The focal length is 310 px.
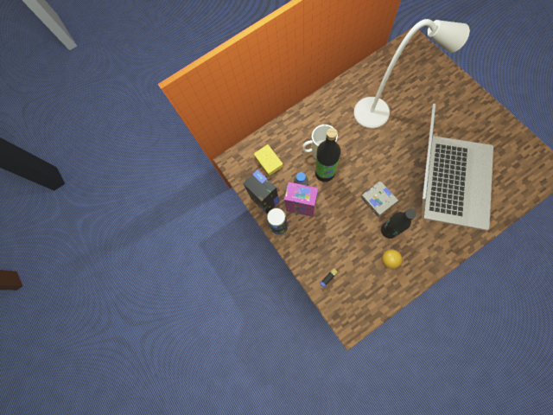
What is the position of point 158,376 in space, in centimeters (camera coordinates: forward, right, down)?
(159.7, -60.0, 85.9)

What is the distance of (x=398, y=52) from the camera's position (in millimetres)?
920

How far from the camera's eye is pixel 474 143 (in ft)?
3.797

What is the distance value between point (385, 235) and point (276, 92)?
0.740 meters

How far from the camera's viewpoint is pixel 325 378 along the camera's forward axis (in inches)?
60.36

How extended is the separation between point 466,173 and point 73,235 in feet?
6.641

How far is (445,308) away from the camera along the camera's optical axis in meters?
1.575

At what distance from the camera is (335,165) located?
105.2 centimetres

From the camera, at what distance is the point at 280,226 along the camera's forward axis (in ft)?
3.323

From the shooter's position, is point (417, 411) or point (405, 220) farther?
point (417, 411)

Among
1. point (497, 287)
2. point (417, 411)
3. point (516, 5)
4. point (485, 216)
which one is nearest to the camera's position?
point (485, 216)

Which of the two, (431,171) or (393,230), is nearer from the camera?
(393,230)

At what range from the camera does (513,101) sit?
1.850 meters

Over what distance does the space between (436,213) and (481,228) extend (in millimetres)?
151

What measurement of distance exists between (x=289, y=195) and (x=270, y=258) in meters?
0.767

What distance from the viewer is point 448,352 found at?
1.520 m

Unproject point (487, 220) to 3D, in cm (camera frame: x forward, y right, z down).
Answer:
(107.8, 72.5, 4.3)
